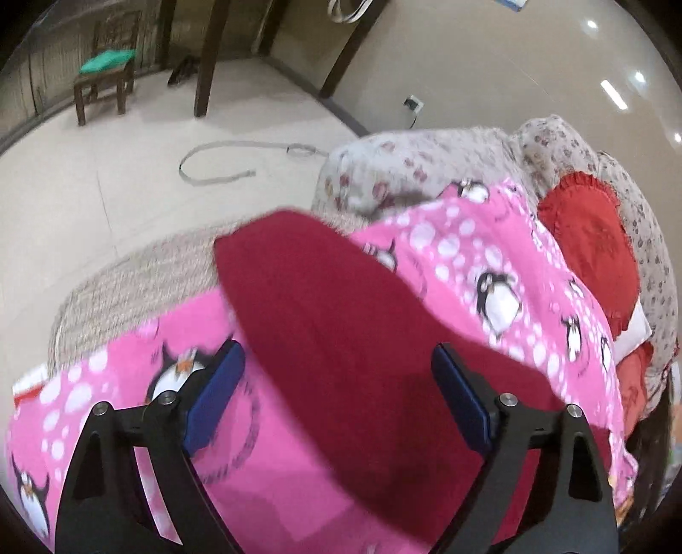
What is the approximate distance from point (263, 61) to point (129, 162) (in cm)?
134.8

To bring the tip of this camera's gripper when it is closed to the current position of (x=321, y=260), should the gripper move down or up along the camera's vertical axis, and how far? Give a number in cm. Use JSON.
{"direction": "up", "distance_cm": 4.6}

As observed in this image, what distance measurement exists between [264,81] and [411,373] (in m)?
1.701

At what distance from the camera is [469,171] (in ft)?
1.245

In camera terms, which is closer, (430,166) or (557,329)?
(557,329)

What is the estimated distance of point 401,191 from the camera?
289 mm

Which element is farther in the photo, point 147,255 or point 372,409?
point 147,255

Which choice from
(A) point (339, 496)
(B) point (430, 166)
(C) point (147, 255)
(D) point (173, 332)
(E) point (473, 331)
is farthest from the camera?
(B) point (430, 166)

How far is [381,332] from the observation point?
5.33 inches

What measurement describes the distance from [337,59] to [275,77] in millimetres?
436

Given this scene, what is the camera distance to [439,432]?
0.104m

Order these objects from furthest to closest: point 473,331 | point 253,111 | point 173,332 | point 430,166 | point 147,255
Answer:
point 253,111
point 430,166
point 473,331
point 147,255
point 173,332

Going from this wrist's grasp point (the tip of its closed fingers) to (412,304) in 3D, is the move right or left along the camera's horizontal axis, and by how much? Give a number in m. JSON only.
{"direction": "right", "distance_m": 0.046}

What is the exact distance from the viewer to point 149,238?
0.611m

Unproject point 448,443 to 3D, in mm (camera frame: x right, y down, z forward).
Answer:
(53, 80, 100)

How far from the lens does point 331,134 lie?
1162 mm

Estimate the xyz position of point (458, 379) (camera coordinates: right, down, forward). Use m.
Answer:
(0.043, 0.036, 0.081)

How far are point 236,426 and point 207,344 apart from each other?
42 mm

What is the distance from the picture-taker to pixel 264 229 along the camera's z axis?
6.19 inches

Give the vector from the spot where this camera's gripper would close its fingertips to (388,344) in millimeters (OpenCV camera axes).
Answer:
(26, 0, 1)

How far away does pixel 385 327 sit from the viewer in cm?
13.8

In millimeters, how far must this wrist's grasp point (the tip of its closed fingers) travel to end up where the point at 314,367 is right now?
19

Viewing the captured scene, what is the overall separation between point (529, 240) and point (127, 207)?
37.94 inches

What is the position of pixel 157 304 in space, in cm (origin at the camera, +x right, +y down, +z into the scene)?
(-10.8, 1.5, 13.1)

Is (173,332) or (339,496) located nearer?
(339,496)

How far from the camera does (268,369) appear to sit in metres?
0.112

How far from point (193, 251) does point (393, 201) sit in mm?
222
